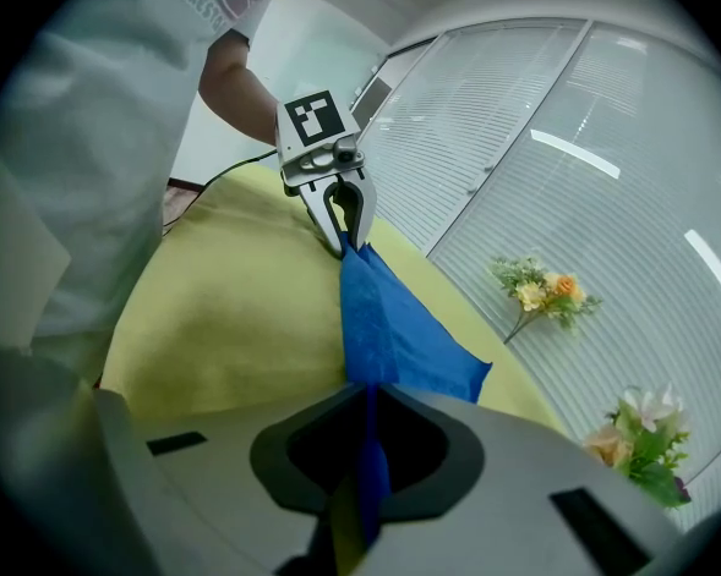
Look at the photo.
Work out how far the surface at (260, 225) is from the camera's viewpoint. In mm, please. 198 mm
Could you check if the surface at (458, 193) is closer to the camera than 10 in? no
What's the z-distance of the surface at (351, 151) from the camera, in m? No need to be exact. 0.18 m
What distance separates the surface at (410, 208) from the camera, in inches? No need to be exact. 28 in
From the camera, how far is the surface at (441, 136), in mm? 630 mm
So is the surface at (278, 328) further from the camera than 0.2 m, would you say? no
